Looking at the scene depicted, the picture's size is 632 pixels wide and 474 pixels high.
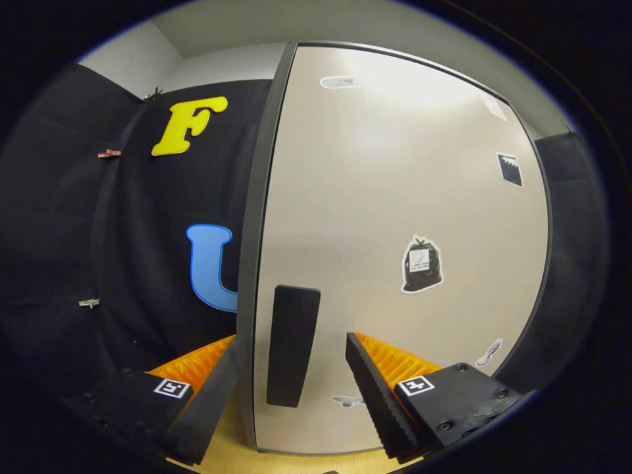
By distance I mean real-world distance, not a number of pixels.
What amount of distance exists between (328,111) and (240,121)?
62.2 cm

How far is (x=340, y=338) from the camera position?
0.516ft

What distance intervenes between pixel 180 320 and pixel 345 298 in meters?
0.700

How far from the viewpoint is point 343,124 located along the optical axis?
16.5 cm

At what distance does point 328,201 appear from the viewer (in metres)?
0.161

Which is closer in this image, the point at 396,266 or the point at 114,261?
the point at 396,266

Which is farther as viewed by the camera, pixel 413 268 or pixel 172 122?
pixel 172 122

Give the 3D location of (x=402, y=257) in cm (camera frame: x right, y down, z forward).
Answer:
(6.9, 1.8, 16.2)

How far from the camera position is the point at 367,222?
0.162 m

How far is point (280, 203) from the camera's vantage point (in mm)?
160

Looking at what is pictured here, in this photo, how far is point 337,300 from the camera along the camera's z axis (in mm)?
158

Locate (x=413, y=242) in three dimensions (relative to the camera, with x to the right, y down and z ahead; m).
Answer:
(0.080, 0.004, 0.163)

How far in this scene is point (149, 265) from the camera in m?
0.576

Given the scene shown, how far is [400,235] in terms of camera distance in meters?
0.163

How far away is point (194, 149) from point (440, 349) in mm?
848

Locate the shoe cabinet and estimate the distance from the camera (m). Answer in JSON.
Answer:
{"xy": [397, 197], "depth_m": 0.164}

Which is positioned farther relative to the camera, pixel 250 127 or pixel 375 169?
pixel 250 127

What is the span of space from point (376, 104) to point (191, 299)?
73.9cm
